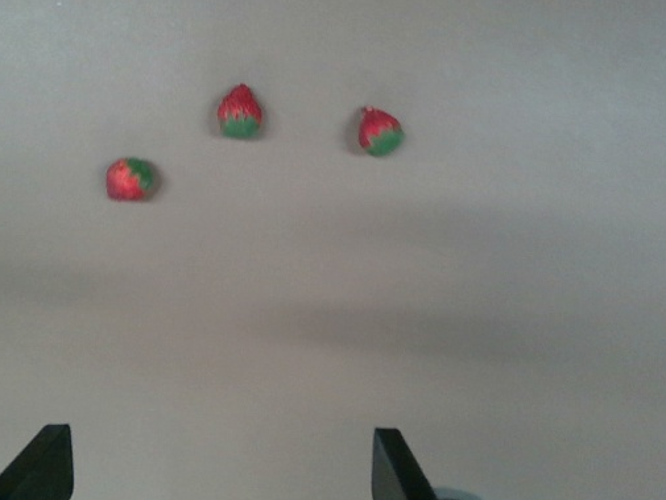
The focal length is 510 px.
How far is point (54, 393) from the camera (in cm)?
43.8
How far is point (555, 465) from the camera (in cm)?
45.0
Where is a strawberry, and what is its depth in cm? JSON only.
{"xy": [380, 132], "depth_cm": 35.6}
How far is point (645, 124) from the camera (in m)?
0.375
